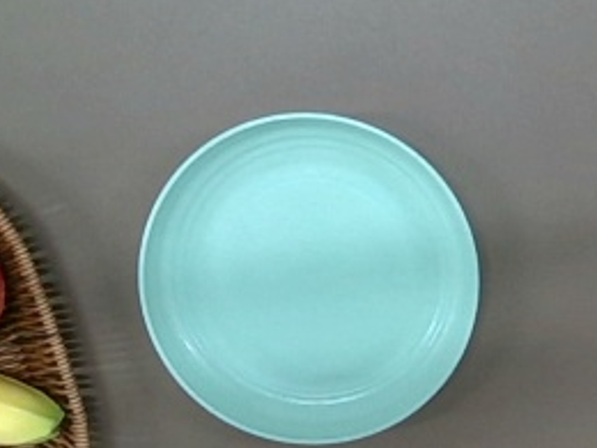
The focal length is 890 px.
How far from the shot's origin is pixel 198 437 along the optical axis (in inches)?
22.51

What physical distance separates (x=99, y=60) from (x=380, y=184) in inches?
6.99

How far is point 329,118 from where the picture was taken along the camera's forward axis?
0.502 m

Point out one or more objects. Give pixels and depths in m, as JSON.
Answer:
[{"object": "pale mint plate", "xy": [306, 276], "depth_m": 0.541}]

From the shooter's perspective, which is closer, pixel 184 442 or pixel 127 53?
pixel 127 53

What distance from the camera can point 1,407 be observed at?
1.737 feet

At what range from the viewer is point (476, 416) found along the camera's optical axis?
54.6cm

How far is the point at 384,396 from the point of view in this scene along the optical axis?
1.759ft

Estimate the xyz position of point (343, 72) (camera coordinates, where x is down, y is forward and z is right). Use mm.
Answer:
(-88, 520, 27)

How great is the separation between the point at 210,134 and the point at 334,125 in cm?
7.8

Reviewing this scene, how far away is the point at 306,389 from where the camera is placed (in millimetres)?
550

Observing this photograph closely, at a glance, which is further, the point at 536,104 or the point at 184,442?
the point at 184,442

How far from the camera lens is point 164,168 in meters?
0.544

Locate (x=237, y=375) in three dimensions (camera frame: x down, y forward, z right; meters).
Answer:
(0.093, 0.552, -0.036)

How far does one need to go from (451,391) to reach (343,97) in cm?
19.2

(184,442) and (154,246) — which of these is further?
(184,442)

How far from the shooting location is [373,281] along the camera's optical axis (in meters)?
0.535

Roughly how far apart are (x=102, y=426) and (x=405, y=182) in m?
0.247
